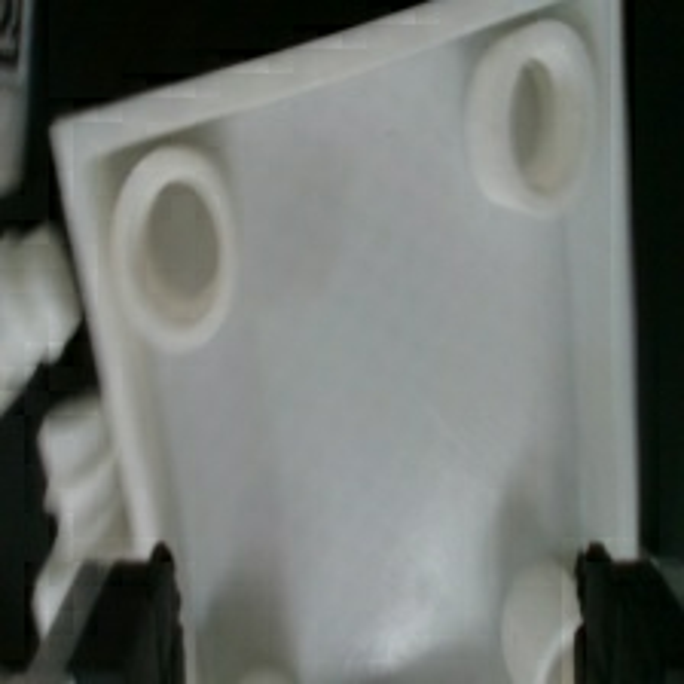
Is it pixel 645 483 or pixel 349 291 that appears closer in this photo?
pixel 349 291

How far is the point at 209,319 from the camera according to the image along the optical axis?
14.4cm

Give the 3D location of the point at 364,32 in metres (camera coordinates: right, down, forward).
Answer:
(0.005, -0.050, 0.141)

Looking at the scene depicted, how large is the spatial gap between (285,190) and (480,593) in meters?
0.117

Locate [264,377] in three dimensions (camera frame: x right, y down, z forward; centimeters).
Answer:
(-2.9, 0.8, 16.9)

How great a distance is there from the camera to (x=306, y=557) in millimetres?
180

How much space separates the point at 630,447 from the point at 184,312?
0.494 feet

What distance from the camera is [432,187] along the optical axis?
6.68 inches

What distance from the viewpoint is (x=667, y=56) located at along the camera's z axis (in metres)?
0.178

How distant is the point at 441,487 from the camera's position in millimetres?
185

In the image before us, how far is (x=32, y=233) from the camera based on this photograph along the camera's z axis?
0.458 feet

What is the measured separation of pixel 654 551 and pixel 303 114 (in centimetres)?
18.0

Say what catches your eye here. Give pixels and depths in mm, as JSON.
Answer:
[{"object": "white leg", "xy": [29, 322], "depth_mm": 140}]

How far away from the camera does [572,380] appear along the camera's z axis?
186mm

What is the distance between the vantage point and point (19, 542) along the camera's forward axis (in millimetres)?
165

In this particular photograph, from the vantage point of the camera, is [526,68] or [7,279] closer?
[7,279]

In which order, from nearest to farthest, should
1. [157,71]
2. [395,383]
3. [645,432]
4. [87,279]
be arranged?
[87,279] < [157,71] < [395,383] < [645,432]

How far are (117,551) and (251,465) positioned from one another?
0.148ft
